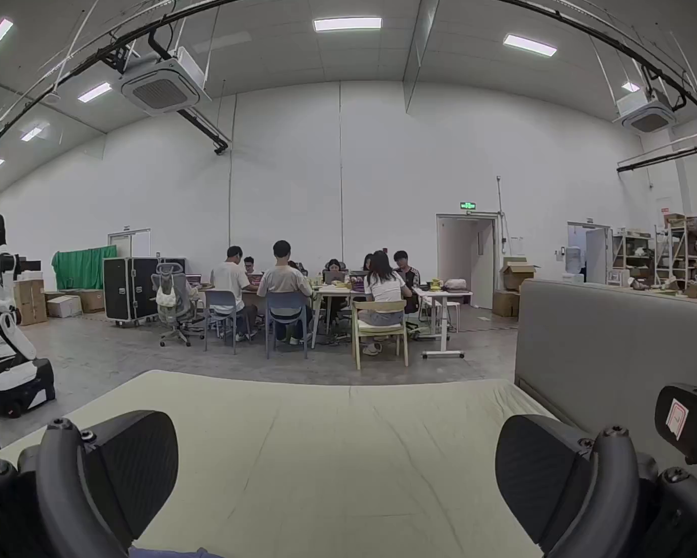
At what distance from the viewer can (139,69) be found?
209.8cm

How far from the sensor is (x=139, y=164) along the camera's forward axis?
6082mm

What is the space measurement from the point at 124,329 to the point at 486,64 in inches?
359.66

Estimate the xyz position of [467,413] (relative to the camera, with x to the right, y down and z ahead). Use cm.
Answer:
(47.4, 53.3, 99.9)

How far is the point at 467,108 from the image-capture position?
576.6 cm

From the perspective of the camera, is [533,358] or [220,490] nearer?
[220,490]

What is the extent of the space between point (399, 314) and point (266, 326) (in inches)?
61.64

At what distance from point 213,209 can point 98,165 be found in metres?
4.85

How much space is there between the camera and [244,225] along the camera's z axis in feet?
20.01

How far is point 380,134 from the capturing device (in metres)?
5.91

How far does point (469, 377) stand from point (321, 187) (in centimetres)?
488.8

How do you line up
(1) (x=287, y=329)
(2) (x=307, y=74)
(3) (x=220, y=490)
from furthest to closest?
(2) (x=307, y=74)
(1) (x=287, y=329)
(3) (x=220, y=490)

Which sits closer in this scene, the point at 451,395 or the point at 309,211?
the point at 451,395

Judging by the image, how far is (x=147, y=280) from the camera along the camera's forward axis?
4676 mm

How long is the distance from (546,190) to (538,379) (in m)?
6.83

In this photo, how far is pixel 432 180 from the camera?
19.439 feet

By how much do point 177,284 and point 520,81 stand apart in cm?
825.6

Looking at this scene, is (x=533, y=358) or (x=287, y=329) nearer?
(x=533, y=358)

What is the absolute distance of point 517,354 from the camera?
1224 mm

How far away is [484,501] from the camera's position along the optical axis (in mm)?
528

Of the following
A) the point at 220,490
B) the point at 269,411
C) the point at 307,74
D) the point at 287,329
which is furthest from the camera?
the point at 307,74

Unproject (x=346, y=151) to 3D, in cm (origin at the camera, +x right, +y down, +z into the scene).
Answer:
(-3.7, -282.6, 595.1)

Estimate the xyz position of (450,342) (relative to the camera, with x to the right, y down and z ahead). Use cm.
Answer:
(144.6, 89.3, 381.5)
